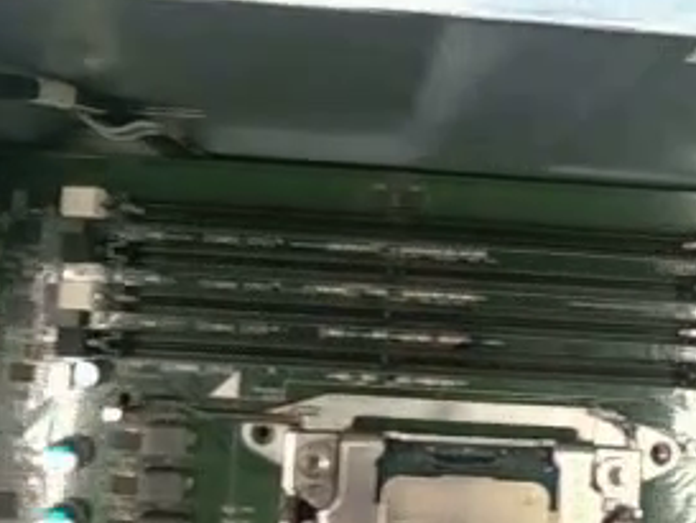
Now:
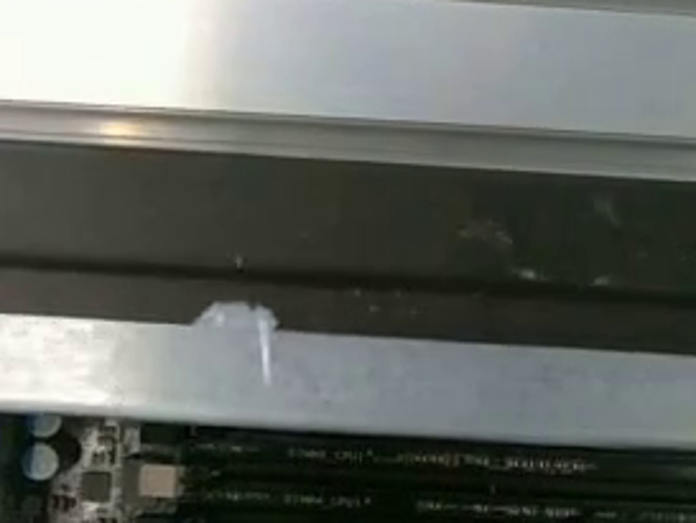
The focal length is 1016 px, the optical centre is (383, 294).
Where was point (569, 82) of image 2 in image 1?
out of view
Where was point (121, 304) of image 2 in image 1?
out of view
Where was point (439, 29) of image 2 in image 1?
out of view
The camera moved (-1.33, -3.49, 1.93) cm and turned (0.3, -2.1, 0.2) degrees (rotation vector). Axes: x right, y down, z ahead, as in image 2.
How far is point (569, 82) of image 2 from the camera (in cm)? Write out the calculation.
In image 1: out of view, so can't triangulate
Estimated depth ≈ 24.8 cm
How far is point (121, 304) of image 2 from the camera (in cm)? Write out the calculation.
In image 1: out of view, so can't triangulate
Estimated depth ≈ 6.9 cm
